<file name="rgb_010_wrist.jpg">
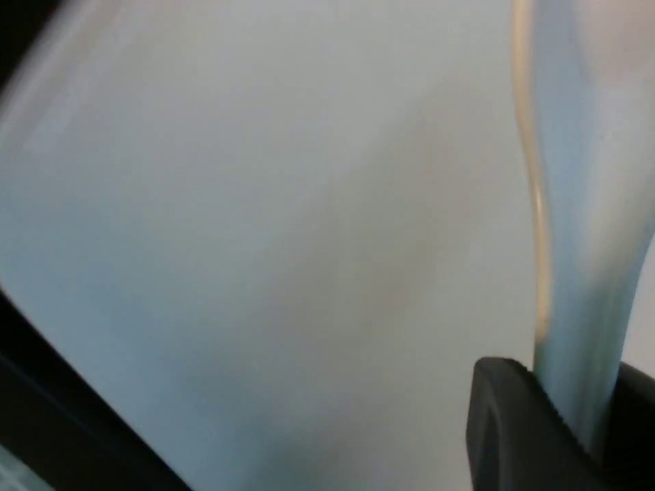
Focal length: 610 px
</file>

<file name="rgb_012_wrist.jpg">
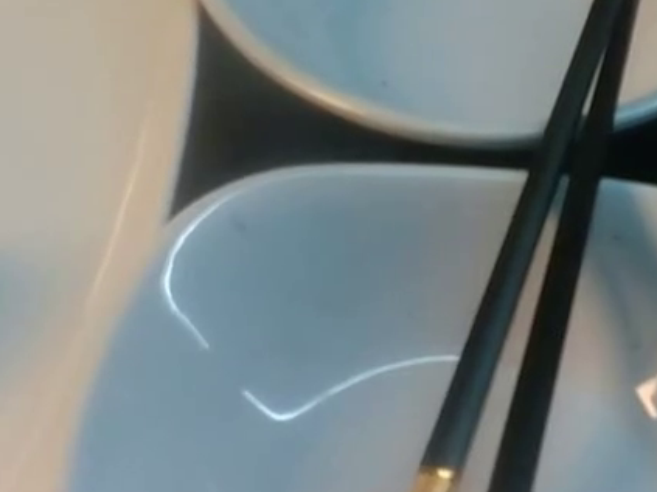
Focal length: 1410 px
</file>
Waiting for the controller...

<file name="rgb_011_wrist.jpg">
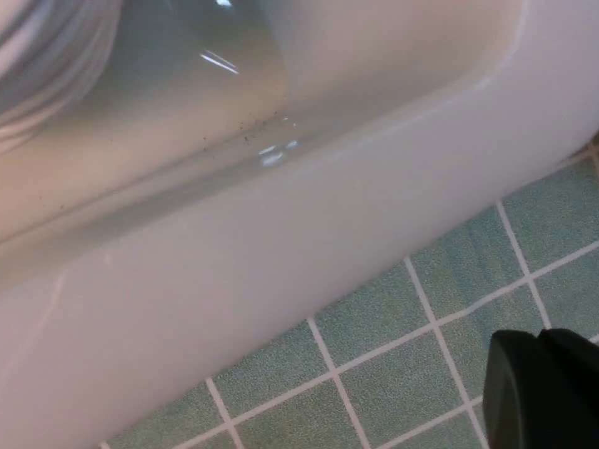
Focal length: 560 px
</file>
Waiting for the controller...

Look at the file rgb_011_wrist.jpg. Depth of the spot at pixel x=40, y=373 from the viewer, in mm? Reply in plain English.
About 85 millimetres from the camera.
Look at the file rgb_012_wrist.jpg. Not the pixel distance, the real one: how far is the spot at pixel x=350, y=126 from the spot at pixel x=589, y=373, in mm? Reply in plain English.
~89 millimetres
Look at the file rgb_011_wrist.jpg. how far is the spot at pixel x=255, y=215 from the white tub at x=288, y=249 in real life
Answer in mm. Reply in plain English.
They're about 8 millimetres apart.
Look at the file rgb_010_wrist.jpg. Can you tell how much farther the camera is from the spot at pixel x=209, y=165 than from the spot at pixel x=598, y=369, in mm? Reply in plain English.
102 millimetres.
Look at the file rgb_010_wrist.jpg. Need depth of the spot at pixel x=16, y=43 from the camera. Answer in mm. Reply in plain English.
Looks like 195 millimetres.
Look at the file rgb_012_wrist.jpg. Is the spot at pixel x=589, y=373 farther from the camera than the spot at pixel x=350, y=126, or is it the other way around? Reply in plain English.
That would be the spot at pixel x=350, y=126.
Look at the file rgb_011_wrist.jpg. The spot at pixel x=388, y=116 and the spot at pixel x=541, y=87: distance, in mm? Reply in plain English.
Straight line: 26 millimetres.
